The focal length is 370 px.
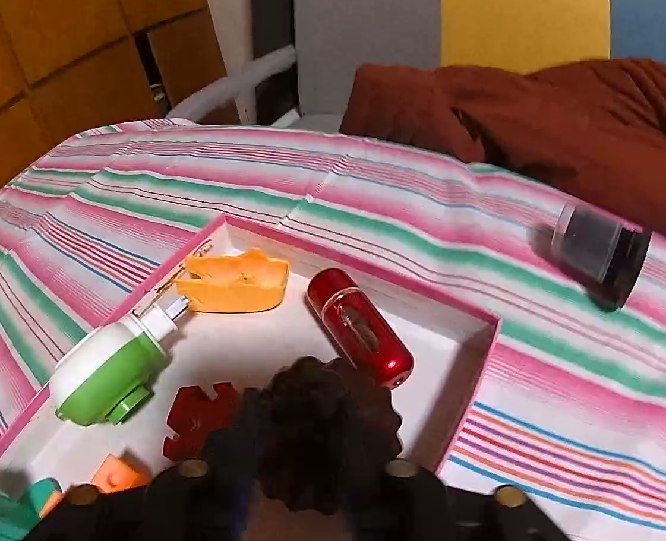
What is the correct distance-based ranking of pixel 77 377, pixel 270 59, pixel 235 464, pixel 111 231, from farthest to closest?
pixel 270 59, pixel 111 231, pixel 77 377, pixel 235 464

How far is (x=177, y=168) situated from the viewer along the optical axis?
1.236 ft

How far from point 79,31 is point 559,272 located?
1163 millimetres

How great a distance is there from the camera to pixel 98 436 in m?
0.158

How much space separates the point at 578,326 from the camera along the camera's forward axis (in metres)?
0.185

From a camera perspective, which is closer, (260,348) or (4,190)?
(260,348)

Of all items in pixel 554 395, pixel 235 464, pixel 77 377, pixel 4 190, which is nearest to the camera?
pixel 235 464

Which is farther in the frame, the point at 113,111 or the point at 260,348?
the point at 113,111

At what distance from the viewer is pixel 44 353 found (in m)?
0.212

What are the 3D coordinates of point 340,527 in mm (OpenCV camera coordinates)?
(6, 106, 125)

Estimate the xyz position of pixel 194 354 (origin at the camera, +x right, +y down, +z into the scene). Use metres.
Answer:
(-0.079, 0.048, 0.195)

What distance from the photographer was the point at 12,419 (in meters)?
0.170

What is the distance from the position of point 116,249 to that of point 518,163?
37.7 centimetres

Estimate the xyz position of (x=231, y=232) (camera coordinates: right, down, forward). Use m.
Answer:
(-0.069, -0.027, 0.244)

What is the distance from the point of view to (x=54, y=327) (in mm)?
230

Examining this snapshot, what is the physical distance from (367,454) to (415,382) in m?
0.092

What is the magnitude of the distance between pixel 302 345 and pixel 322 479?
96 millimetres

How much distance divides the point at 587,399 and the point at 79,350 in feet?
0.857

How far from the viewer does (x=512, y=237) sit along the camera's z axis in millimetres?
241

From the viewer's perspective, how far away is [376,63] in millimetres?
762

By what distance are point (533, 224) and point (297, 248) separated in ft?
0.590

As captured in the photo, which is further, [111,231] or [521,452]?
[111,231]

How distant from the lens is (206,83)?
1.191m
